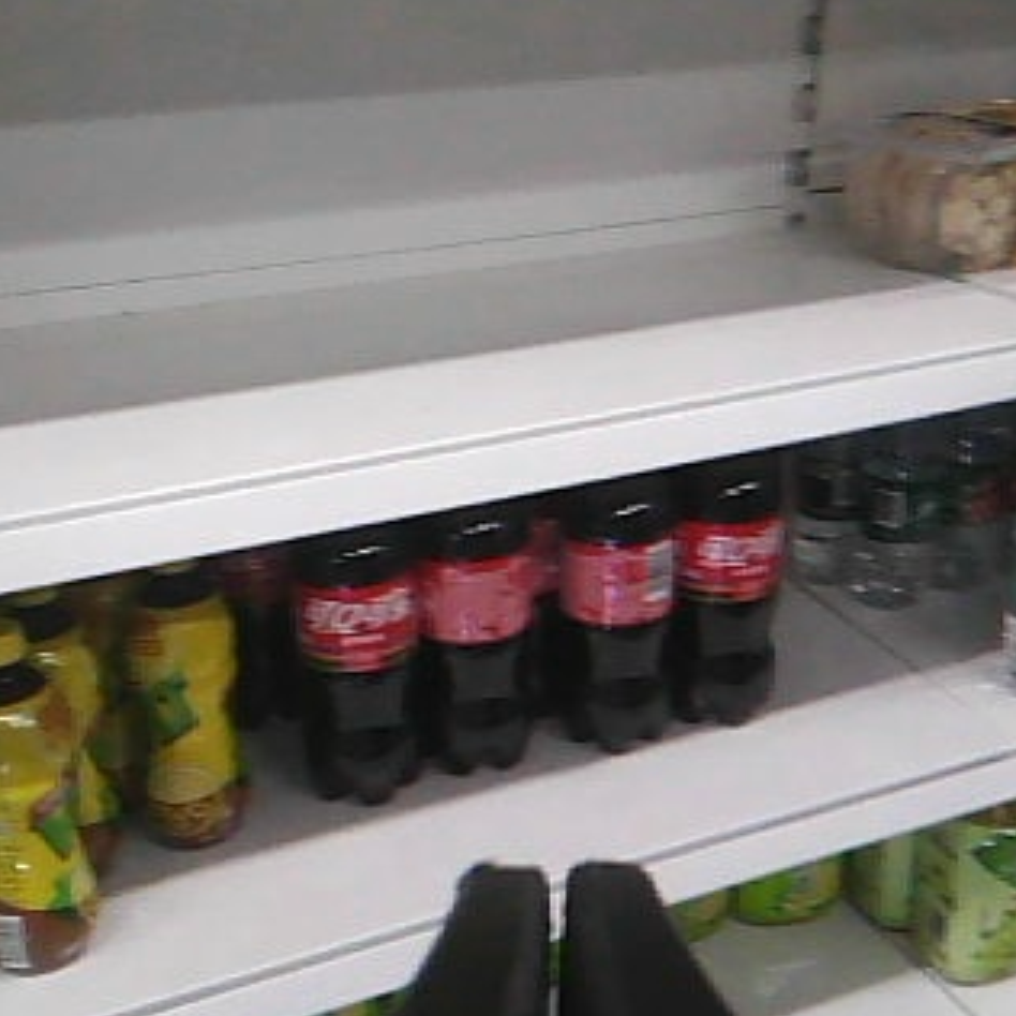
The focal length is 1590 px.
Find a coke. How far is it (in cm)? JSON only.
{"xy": [355, 577], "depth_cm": 97.7}
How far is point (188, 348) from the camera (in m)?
0.968
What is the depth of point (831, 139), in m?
1.225
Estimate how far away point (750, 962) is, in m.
1.284
